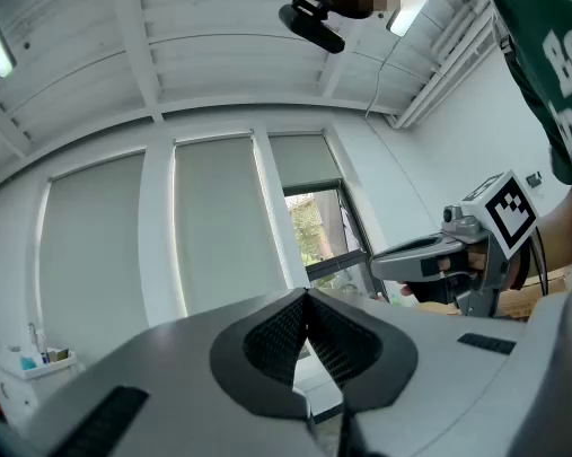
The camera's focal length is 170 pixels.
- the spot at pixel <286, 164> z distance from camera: 5.2 ft
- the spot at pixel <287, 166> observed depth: 5.2 ft
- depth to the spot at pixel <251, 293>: 4.0 ft
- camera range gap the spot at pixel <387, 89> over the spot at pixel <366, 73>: 0.7 ft
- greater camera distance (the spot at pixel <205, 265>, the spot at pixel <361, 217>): the spot at pixel <361, 217>
